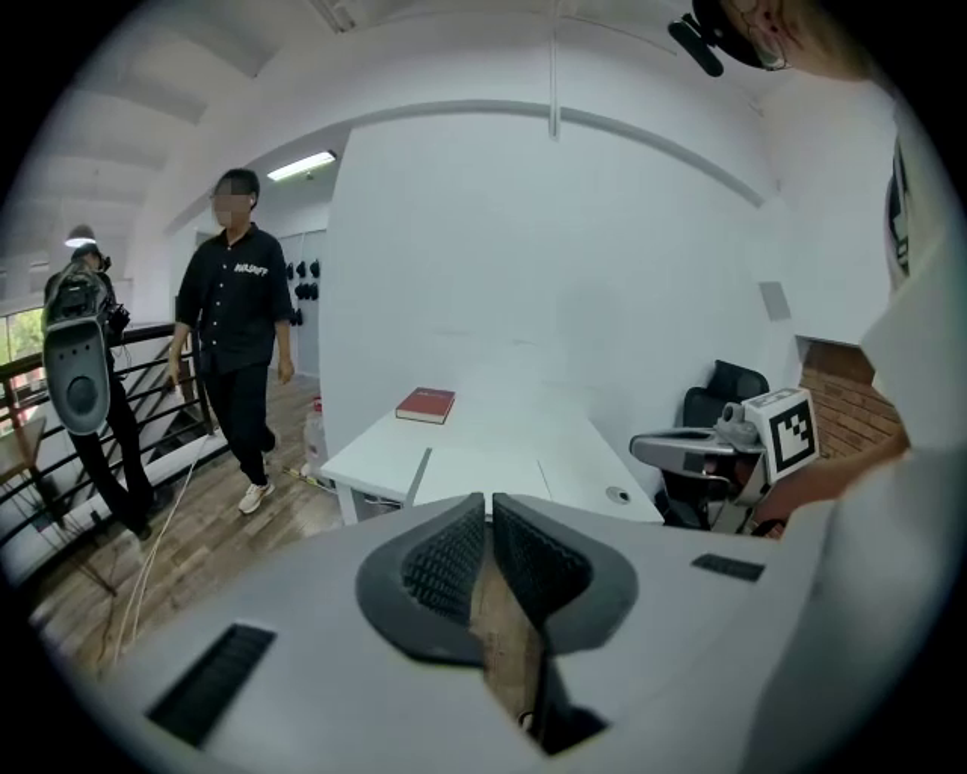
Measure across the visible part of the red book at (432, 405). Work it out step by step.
Physical span ≈ 17.9 cm
Opposite edges: (403, 401), (451, 408)
Span in pixels = √((451 − 403)² + (408 − 401)²) = 49 px
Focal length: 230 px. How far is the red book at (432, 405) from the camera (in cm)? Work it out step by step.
Depth = focal length × physical span ÷ span in pixels = 230 × 17.9 ÷ 49 = 84.0 cm
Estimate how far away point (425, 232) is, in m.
0.82
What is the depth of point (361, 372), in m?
1.00
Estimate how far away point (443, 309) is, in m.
0.90
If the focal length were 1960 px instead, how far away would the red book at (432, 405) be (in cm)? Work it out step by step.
Depth = focal length × physical span ÷ span in pixels = 1960 × 17.9 ÷ 49 = 716.0 cm
